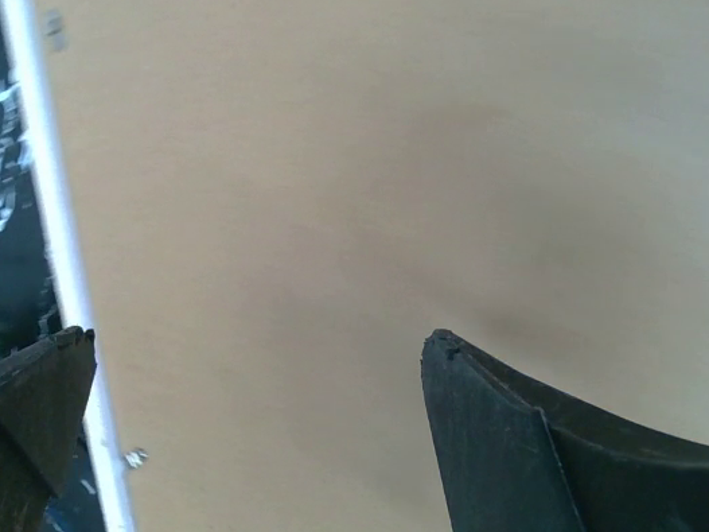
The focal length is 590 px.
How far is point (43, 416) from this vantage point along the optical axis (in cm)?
11.0

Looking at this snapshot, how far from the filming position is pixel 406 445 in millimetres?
251

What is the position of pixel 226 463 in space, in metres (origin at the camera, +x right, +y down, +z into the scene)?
(-0.064, 0.099, 0.286)

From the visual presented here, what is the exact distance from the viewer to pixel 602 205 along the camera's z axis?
21.1 centimetres

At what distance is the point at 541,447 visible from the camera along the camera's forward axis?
85mm

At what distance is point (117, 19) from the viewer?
28.3cm

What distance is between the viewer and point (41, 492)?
0.109 metres

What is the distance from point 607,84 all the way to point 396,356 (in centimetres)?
12.6

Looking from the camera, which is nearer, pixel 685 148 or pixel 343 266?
pixel 685 148

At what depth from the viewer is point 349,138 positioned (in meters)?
0.246

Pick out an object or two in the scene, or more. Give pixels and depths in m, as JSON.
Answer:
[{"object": "brown board", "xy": [359, 185], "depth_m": 0.246}]

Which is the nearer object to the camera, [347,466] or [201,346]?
[347,466]

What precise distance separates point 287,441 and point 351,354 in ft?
0.184

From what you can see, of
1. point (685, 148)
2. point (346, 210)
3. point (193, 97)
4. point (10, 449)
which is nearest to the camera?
point (10, 449)

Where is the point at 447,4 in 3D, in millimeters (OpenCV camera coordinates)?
(34, -98, 224)

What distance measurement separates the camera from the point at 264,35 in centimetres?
25.5

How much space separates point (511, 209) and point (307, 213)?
0.277ft

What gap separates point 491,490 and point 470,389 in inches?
0.74
